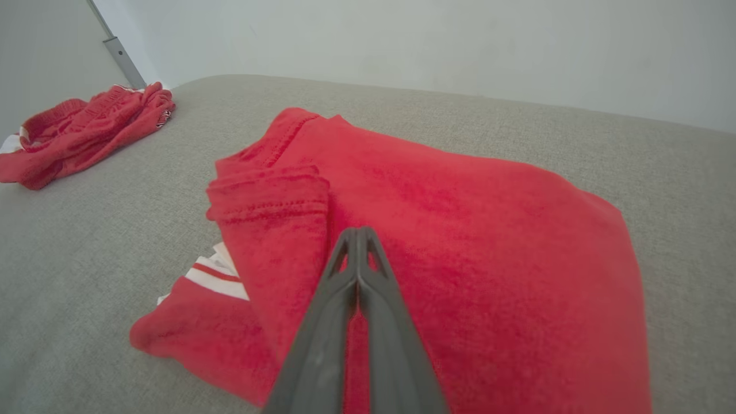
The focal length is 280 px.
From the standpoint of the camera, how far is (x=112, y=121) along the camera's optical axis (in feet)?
0.97

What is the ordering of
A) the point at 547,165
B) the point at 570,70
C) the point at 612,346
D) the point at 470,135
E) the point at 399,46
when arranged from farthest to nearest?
the point at 399,46
the point at 570,70
the point at 470,135
the point at 547,165
the point at 612,346

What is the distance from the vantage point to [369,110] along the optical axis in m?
0.29

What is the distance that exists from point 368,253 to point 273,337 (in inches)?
1.91

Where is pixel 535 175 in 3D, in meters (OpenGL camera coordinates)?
(0.074, 0.014, -0.123)

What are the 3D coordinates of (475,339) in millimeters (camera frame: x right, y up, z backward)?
(36, -43, -91)

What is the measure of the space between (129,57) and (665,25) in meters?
1.26

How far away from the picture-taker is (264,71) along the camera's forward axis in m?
0.71

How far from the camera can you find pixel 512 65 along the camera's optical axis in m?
0.44

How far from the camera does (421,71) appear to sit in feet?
1.69

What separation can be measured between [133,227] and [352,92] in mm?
254

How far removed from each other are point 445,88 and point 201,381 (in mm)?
535

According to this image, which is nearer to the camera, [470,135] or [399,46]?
[470,135]

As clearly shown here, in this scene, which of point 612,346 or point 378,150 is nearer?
point 612,346

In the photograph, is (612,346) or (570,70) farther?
(570,70)

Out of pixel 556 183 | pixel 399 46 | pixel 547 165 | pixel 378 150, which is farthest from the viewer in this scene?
pixel 399 46

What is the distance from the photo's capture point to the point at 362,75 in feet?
1.91

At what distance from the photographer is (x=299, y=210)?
118 millimetres

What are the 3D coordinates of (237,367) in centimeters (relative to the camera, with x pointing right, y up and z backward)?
(-5.5, -7.0, -12.0)

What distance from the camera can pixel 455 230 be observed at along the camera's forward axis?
11.3 cm

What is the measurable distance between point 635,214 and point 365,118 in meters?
0.22

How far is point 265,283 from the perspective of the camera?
109 mm

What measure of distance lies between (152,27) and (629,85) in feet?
3.79
